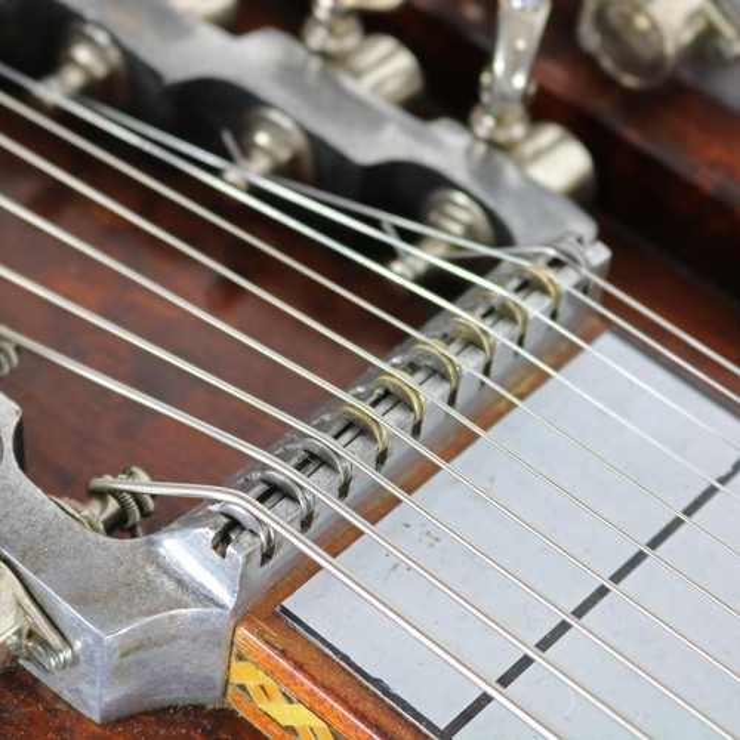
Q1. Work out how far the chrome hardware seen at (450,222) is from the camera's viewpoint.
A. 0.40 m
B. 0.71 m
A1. A.

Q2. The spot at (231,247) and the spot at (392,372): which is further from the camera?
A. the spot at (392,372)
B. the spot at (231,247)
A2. B.

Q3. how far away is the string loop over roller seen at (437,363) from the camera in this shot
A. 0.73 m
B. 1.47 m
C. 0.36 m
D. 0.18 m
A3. C.

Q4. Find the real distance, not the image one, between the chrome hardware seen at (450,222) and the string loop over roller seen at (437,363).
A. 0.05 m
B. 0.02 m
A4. A.

